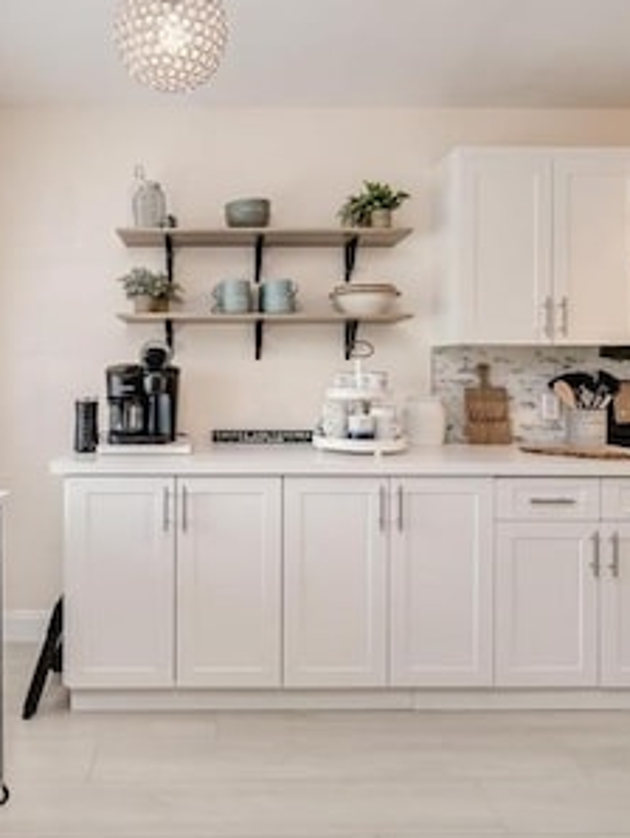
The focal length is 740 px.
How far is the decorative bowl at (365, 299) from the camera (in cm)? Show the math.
Endpoints: (330, 296), (400, 296)
Real span ≈ 30.7 cm
Span in the image = 400 - 330 = 70 px
Distance from the camera = focal length · real span / span in the image = 740 · 30.7 / 70 = 324.5 cm
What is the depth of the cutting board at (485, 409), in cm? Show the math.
Endpoints: (487, 363), (486, 445)
Real span ≈ 37.8 cm
Span in the image = √((487 - 486)² + (445 - 363)²) = 82 px
Distance from the camera = focal length · real span / span in the image = 740 · 37.8 / 82 = 341.1 cm
